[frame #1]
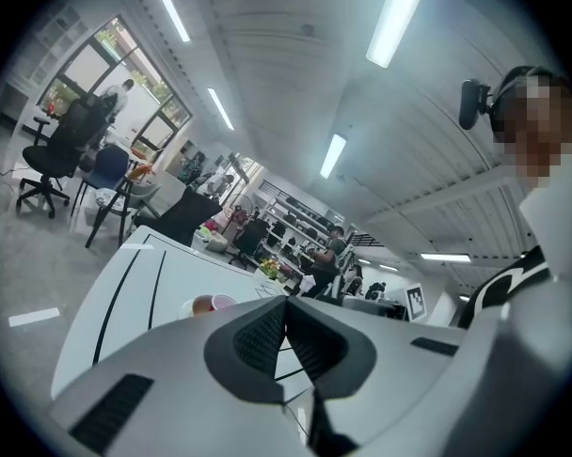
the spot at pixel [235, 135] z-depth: 3.8 m
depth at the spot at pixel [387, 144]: 1.6 m
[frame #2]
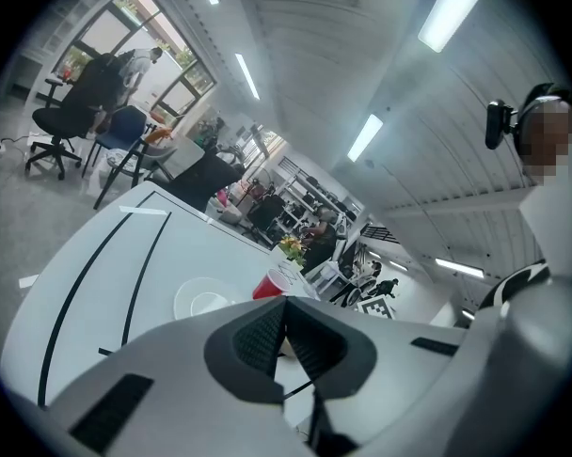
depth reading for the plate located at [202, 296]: 0.2 m
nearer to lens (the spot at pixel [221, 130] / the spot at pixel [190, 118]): the spot at pixel [190, 118]
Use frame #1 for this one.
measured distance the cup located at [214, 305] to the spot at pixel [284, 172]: 4.4 m
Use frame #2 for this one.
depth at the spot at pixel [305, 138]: 3.4 m
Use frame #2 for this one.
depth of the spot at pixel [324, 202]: 3.5 m
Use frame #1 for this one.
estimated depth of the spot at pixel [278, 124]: 2.5 m
